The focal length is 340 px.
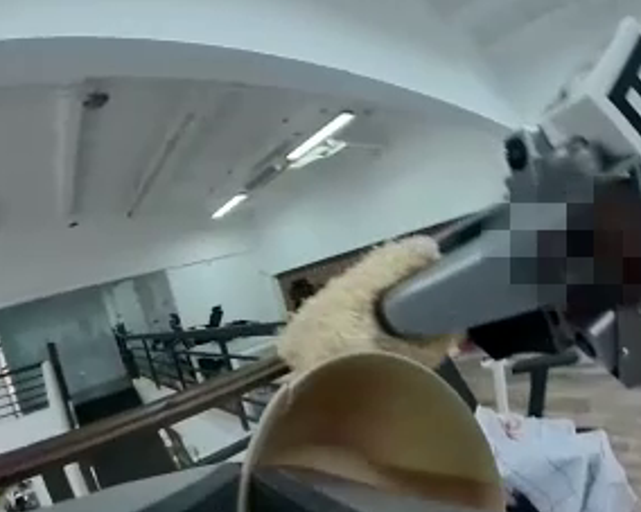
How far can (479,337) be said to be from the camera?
18.2 centimetres

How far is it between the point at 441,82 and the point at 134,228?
5.952 m

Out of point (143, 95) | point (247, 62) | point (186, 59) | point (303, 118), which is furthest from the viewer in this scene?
point (303, 118)

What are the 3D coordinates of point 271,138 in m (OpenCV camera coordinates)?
(-0.714, -1.856, 5.249)

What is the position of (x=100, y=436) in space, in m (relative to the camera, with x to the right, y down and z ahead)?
(-0.550, 0.465, 0.675)

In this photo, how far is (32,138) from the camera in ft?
9.965

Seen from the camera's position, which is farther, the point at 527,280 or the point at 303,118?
the point at 303,118

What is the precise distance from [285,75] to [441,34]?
2243 millimetres

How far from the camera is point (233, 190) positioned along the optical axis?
641.8cm

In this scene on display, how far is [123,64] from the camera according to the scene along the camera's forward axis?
1.020 meters

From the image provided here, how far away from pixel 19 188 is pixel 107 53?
4.534 meters

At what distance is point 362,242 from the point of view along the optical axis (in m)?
6.004

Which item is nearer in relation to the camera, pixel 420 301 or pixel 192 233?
pixel 420 301

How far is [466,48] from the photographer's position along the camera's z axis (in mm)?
3314

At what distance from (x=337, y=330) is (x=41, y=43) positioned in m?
1.246

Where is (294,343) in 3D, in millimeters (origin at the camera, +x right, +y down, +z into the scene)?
(-12, 42, 160)

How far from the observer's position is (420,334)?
14.4 cm

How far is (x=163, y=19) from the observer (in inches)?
41.05

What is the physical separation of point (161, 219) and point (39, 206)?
2526 mm

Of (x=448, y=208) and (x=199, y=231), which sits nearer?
(x=448, y=208)

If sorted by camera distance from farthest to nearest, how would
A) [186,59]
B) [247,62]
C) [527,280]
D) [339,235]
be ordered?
1. [339,235]
2. [247,62]
3. [186,59]
4. [527,280]

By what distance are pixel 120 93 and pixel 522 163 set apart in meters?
3.961

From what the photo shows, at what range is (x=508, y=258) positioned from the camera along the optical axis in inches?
5.21
